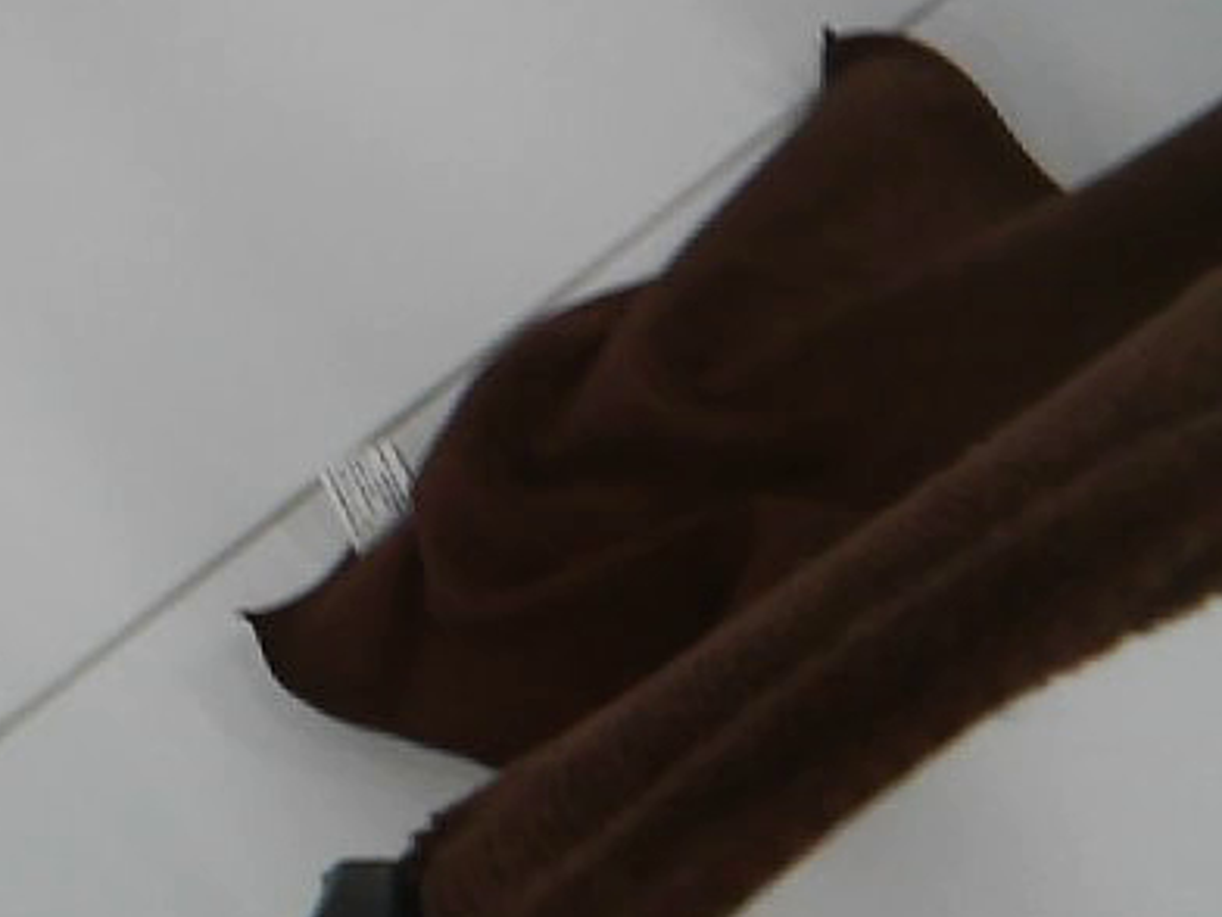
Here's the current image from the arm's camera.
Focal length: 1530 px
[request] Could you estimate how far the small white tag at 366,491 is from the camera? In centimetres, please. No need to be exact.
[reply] around 51 centimetres
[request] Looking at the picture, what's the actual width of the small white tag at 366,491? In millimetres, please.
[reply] around 29 millimetres
